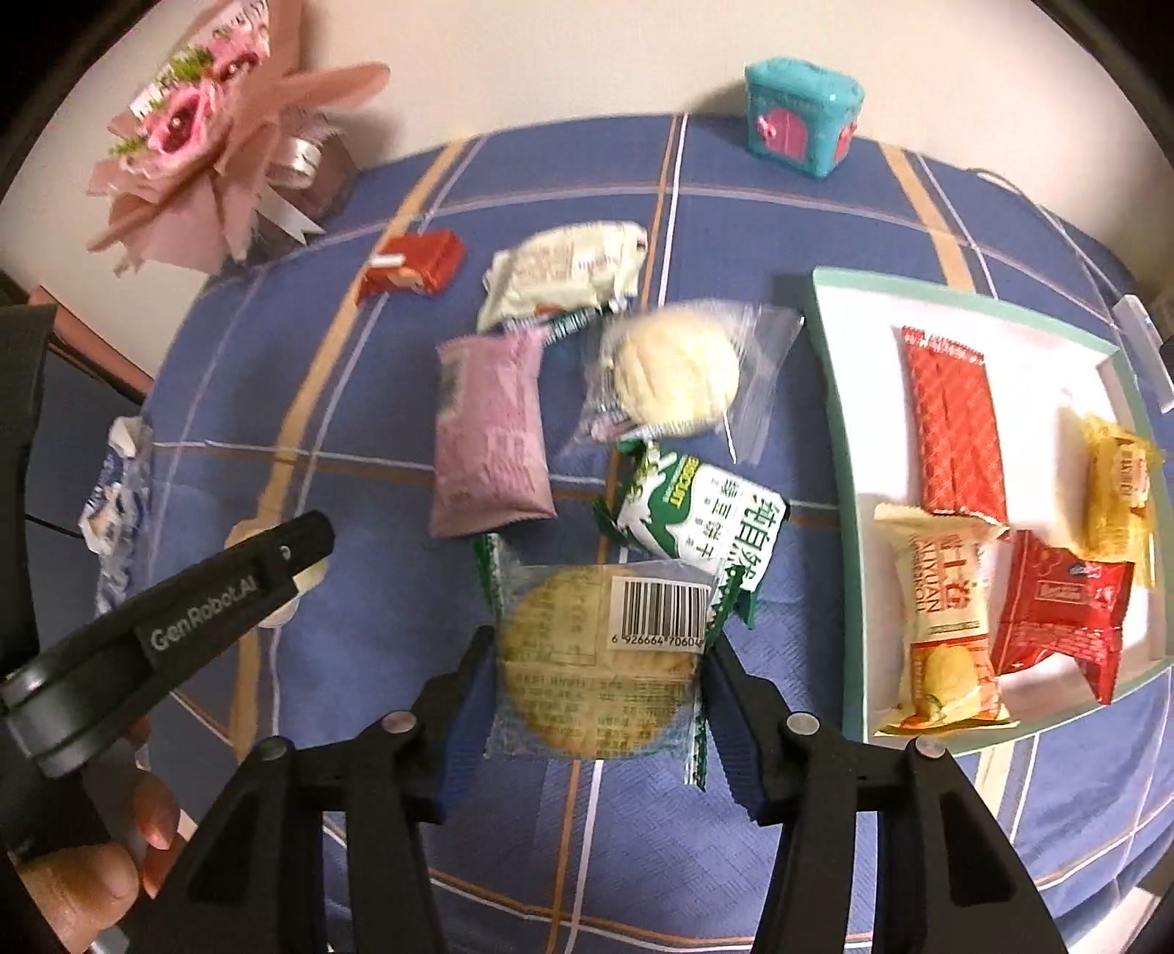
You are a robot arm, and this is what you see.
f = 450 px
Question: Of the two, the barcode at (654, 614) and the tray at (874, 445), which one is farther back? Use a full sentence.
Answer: Of the barcode at (654, 614) and the tray at (874, 445), the camera is farther from the tray.

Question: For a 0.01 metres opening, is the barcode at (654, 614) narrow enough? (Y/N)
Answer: N

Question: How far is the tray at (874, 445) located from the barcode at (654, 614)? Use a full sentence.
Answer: The distance of the tray at (874, 445) from the barcode at (654, 614) is about 0.155 metres.

